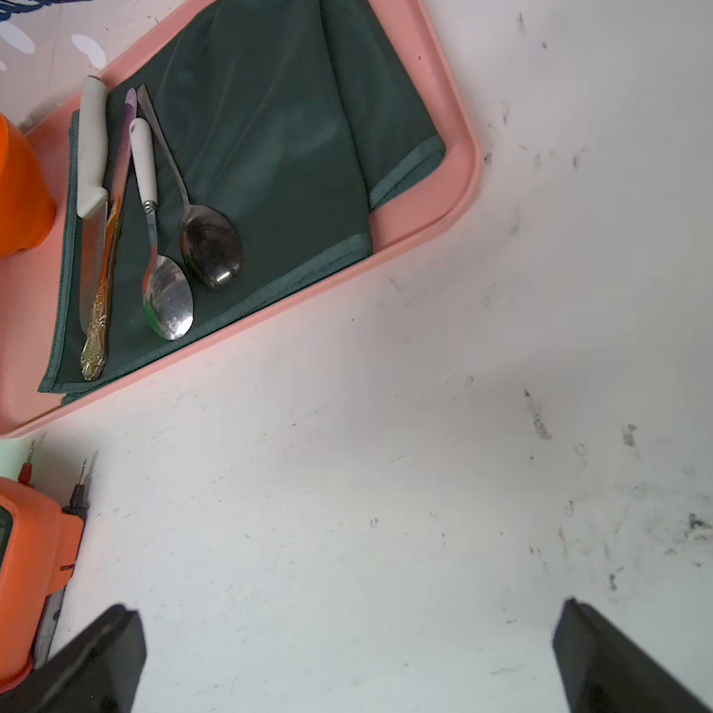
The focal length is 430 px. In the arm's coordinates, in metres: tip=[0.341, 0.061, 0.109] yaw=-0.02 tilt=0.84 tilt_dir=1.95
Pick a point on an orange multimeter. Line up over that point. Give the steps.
Orange multimeter: pixel (6, 547)
Spot straight below the gripper: (443, 575)
Offset right in the image ≈ -0.228 m
Offset up in the image ≈ 0.005 m
Image right, in the arm's axes = (cos(yaw), sin(yaw)) = (cos(-0.02), sin(-0.02)) = (1.000, -0.020)
Image up, in the arm's axes = (-sin(yaw), cos(yaw)) = (0.020, 1.000)
Move = offset right * image right + offset up * image up = -0.228 * (1.000, -0.020) + 0.005 * (0.020, 1.000) = (-0.228, 0.010) m
New position = tip + move = (0.341, 0.061) + (-0.228, 0.010) = (0.113, 0.071) m
Distance to move = sqrt((-0.228)^2 + 0.010^2) = 0.228 m
Lined up before moving (within 0.02 m)? 0.228 >= 0.02, so no
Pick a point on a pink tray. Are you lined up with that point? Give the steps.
Pink tray: pixel (426, 210)
Spot straight below the gripper: (443, 575)
Offset right in the image ≈ 0.003 m
Offset up in the image ≈ 0.162 m
Image right, in the arm's axes = (cos(yaw), sin(yaw)) = (cos(-0.02), sin(-0.02)) = (1.000, -0.020)
Image up, in the arm's axes = (-sin(yaw), cos(yaw)) = (0.020, 1.000)
Move = offset right * image right + offset up * image up = 0.003 * (1.000, -0.020) + 0.162 * (0.020, 1.000) = (0.006, 0.162) m
New position = tip + move = (0.341, 0.061) + (0.006, 0.162) = (0.347, 0.223) m
Distance to move = sqrt(0.006^2 + 0.162^2) = 0.162 m
Lined up (within 0.02 m)? 0.162 >= 0.02, so no
